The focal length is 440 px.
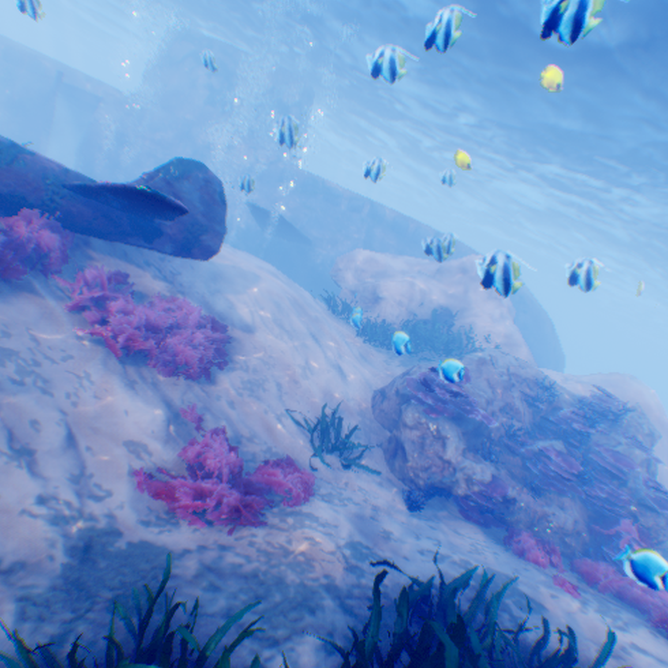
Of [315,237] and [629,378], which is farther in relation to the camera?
[315,237]

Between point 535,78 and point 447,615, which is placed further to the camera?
point 535,78

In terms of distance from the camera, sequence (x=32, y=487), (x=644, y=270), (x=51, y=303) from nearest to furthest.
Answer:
(x=32, y=487), (x=51, y=303), (x=644, y=270)

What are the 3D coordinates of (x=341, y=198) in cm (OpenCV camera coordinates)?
(46, -747, 2471)

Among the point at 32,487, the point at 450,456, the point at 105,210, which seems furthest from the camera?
the point at 450,456

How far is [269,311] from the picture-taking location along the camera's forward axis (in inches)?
450

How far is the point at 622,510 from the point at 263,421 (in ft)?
28.7

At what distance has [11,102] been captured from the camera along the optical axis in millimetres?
23529

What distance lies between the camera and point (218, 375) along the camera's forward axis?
8.89 meters

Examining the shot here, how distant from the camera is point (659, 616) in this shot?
6.56 metres

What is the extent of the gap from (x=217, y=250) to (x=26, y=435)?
5167 millimetres

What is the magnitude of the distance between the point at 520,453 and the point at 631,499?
2563 mm

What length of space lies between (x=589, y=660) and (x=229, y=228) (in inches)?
891

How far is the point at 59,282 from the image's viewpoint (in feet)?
24.4

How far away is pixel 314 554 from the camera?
5.85 meters

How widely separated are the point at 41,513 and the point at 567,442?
11.4 metres

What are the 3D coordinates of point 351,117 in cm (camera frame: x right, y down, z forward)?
(144, -1729, 3609)

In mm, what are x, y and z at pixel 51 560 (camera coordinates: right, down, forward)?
(-2888, 2335, 4435)

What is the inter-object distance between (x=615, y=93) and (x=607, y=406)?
11297 millimetres

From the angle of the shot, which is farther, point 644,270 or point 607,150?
point 644,270

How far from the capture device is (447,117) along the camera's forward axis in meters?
25.8

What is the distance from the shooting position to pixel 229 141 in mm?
24448

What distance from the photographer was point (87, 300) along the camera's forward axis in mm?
7437
